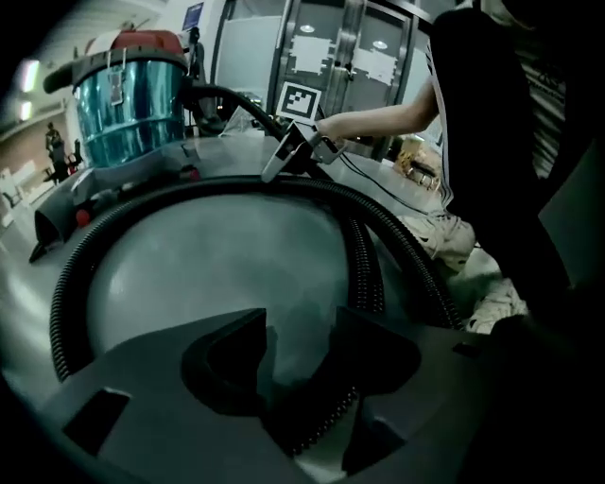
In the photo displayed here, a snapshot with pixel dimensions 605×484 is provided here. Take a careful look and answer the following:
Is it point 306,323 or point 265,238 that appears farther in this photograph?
point 265,238

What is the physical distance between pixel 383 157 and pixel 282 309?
2446 millimetres

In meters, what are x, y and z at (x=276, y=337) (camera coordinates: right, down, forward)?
(-0.023, 0.091, 0.118)

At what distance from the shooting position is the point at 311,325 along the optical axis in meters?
0.133

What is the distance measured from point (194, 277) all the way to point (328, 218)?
24.5 cm

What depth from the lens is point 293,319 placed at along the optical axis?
13.5 cm

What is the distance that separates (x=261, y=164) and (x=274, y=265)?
18.98 inches

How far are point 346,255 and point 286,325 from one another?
137 millimetres

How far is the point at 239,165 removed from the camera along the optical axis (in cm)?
46.1

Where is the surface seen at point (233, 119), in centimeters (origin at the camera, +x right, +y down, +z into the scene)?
(-79.8, -142.7, 130.4)

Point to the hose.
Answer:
(327, 420)

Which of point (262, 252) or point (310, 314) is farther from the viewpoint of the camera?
point (262, 252)

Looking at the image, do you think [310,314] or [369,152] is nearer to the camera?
[310,314]

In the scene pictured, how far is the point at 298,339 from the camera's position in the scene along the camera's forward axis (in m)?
0.120

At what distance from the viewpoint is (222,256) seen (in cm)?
17.2

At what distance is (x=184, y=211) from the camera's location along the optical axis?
0.221 meters

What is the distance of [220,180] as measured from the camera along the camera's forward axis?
0.876ft

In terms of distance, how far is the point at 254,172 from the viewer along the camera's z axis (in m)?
0.426
